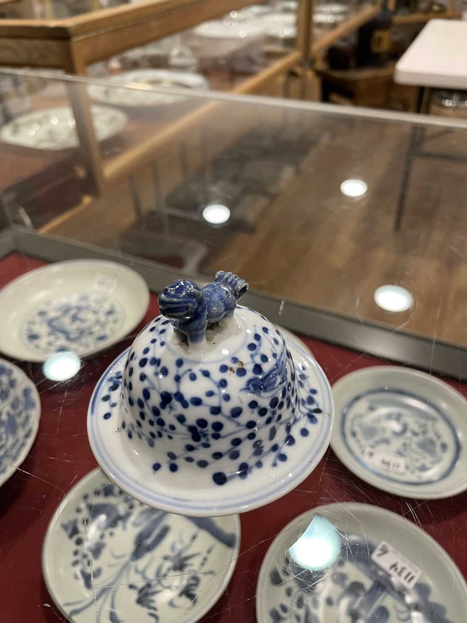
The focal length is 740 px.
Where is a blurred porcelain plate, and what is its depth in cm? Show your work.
Pixel: (146, 81)
Edge pixels: (89, 94), (207, 81)
Apparent span = √((207 - 89)² + (94 - 81)²) = 119 px
Real span ≈ 26.0 cm
Depth = focal length × real span / apparent span = 740 × 26.0 / 119 = 161.7 cm
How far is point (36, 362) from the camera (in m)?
0.856
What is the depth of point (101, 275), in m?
1.020
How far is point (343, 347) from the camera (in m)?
0.869
